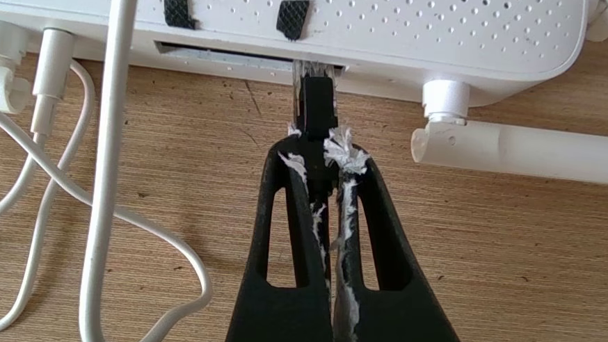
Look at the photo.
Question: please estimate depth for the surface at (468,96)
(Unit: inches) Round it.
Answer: 6 inches.

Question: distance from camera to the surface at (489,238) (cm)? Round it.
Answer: 17 centimeters.

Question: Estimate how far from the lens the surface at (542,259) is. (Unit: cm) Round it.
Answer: 17 centimeters.

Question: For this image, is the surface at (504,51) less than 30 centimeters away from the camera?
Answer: Yes.

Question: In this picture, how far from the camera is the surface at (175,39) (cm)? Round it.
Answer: 13 centimeters.

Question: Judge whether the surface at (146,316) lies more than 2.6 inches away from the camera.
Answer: Yes.

